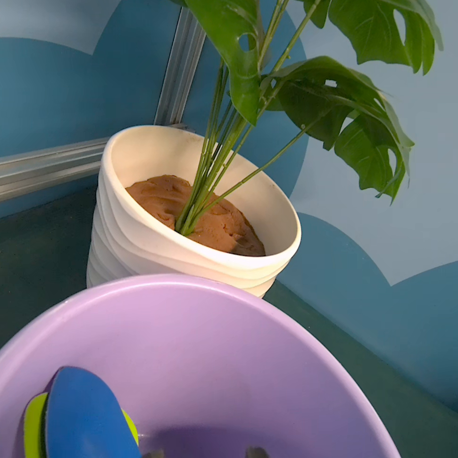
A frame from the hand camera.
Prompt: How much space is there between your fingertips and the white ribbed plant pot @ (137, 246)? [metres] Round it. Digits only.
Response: 0.17

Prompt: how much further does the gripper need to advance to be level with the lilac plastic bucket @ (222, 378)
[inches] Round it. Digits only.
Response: 5

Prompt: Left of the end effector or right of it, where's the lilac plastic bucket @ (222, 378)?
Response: right

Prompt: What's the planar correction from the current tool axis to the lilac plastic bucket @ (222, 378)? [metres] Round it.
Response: right by 0.01, down by 0.09

